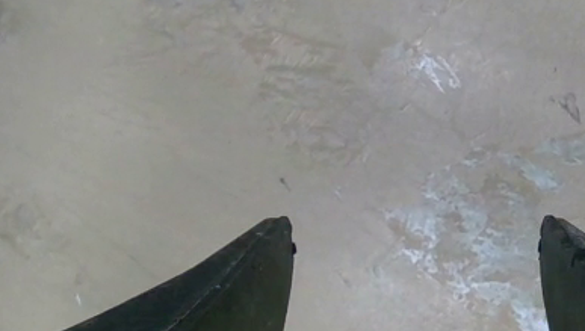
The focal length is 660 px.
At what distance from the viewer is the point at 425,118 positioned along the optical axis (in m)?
0.320

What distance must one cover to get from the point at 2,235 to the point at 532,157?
369mm

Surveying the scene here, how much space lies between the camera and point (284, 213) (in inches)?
14.54

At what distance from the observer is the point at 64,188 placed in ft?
1.499

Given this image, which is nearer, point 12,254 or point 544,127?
point 544,127

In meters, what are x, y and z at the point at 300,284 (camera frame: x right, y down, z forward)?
(0.006, 0.066, 0.368)

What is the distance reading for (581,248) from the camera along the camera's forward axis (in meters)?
0.113

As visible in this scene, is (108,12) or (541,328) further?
(108,12)

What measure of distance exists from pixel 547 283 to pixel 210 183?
0.278m

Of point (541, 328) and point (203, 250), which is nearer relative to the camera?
point (541, 328)

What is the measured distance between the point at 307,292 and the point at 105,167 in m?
0.158

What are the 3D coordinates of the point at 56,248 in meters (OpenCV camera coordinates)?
(-0.151, 0.054, 0.466)

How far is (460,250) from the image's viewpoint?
0.316m

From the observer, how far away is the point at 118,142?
1.406 feet

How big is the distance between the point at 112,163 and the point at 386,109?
18.8 centimetres

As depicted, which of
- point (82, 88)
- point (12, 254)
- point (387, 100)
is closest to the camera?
point (387, 100)

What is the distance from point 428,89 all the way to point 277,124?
0.295ft

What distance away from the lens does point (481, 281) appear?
0.312 m

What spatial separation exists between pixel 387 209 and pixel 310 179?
0.155 ft

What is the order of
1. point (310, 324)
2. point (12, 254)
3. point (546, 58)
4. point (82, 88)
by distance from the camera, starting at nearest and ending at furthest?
point (546, 58) < point (310, 324) < point (82, 88) < point (12, 254)

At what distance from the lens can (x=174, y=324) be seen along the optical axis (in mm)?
89

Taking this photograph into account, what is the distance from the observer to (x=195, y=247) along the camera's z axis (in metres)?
0.405

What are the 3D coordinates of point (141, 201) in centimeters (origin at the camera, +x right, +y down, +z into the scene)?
(-8.9, 2.2, 42.3)
